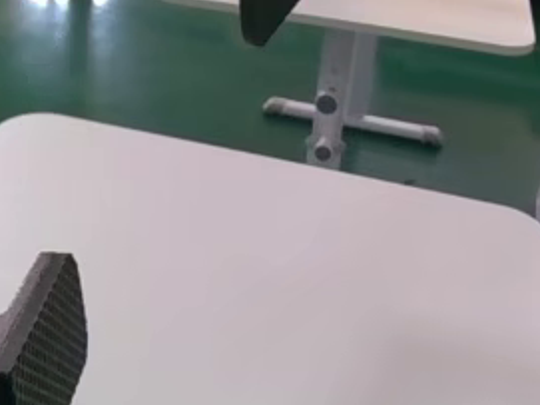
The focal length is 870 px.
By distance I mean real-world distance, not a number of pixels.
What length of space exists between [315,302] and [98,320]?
184mm

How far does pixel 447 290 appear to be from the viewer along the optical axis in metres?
0.776

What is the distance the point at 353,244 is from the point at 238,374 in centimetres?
21.4

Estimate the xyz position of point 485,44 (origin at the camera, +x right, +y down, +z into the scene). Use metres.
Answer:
(0.325, -0.237, 1.303)

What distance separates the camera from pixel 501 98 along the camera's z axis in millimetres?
2959

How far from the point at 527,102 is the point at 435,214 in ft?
7.254

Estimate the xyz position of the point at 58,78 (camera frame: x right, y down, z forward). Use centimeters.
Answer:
(-66.6, -39.0, 277.6)

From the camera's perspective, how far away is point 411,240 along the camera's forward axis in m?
0.842

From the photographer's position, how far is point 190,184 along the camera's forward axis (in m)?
0.905

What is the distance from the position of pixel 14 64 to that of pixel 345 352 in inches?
93.56

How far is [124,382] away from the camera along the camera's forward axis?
2.134ft

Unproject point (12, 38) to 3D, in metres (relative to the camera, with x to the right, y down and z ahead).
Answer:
(-0.882, -0.561, 3.021)

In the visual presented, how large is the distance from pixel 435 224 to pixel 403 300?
0.140m

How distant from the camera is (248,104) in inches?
106.50

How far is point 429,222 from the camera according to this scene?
0.873 metres

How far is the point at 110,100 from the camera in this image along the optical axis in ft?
8.713

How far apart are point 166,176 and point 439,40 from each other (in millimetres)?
590

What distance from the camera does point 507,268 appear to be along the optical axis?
0.813m
